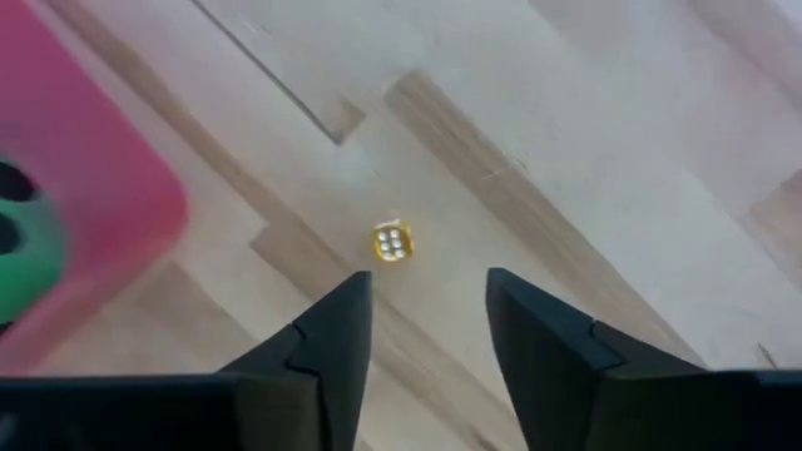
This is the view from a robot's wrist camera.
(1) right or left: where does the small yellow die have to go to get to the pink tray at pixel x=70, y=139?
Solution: left
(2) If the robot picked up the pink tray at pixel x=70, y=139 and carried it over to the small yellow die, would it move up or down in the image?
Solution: down
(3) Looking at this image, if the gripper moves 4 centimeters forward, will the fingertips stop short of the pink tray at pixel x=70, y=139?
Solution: Yes.
